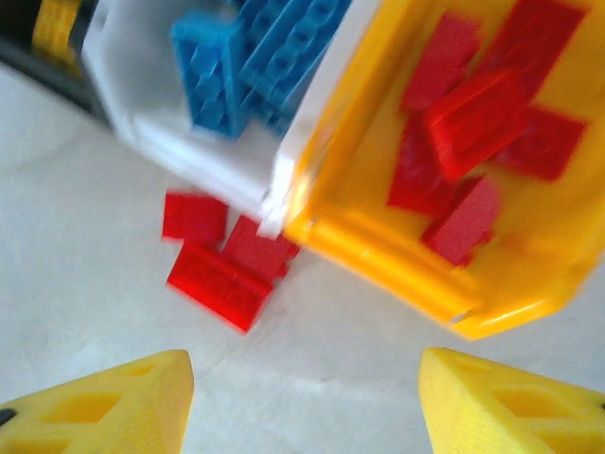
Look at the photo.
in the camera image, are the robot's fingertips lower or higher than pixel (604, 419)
higher
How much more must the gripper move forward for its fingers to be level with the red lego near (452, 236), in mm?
102 mm
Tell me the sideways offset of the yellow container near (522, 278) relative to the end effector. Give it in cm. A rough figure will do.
right: 10 cm
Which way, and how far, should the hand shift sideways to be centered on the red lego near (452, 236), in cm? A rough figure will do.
right: 8 cm
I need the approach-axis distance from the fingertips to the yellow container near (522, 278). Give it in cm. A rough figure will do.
7 cm
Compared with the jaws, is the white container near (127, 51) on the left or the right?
left
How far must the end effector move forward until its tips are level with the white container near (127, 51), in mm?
143 mm
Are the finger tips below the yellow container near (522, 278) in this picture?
yes
